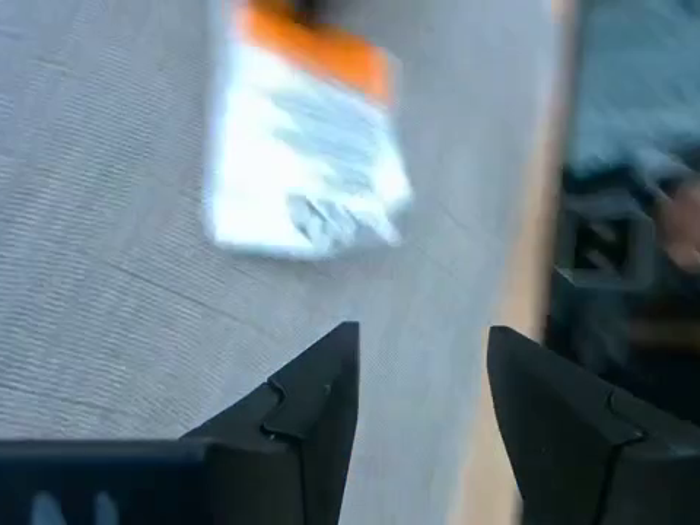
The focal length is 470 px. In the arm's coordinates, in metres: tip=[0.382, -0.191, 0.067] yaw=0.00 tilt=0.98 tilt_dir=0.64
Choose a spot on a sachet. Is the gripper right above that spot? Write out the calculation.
Sachet: at (304, 139)
Spot straight below the gripper: (279, 348)
Error right in the image: about -0.001 m
Error up in the image: about 0.066 m
Image right, in the arm's axes = (cos(yaw), sin(yaw)) = (cos(0.00), sin(0.00)) = (1.000, 0.000)
Image up, in the arm's axes = (-sin(yaw), cos(yaw)) = (0.000, 1.000)
Move = error right * image right + error up * image up = -0.001 * (1.000, 0.000) + 0.066 * (0.000, 1.000) = (-0.001, 0.066) m
New position = tip + move = (0.382, -0.191) + (-0.001, 0.066) = (0.381, -0.125) m
Length of the move = sqrt((-0.001)^2 + 0.066^2) = 0.066 m
Lined up (within 0.02 m)? 0.066 >= 0.02, so no
